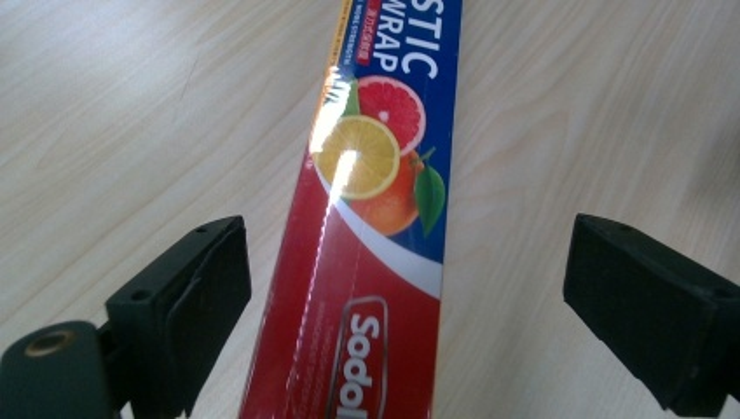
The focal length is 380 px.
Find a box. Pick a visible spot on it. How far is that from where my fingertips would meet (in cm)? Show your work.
Where the fingertips would meet: at (402, 234), depth ≈ 11.4 cm
Box: at (346, 353), depth ≈ 10.7 cm
Ahead = object depth - fingertip depth = 10.7 - 11.4 = -0.7 cm
Right of the fingertips ≈ -1.6 cm
Down from the fingertips ≈ 3.3 cm
Straight-line distance = √(ahead² + right² + down²) = √((-0.7)² + (-1.6)² + 3.3²) = 3.7 cm
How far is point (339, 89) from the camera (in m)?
0.137
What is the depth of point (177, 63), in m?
0.196
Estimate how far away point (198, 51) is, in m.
0.200
